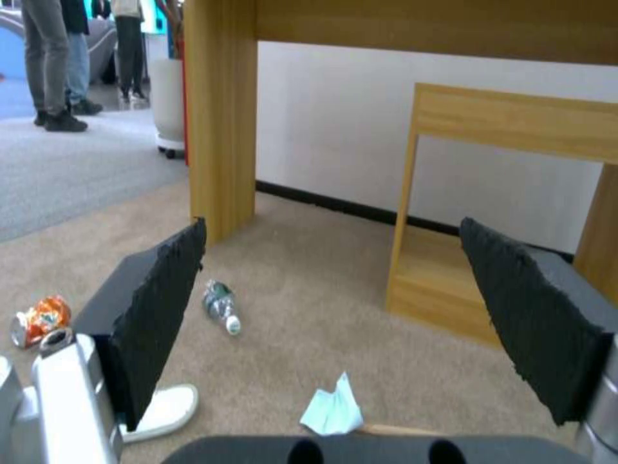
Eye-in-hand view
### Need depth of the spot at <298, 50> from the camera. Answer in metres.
~1.43 m

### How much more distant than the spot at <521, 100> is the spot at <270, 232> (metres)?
~0.60 m

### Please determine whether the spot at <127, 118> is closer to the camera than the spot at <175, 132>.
Nope

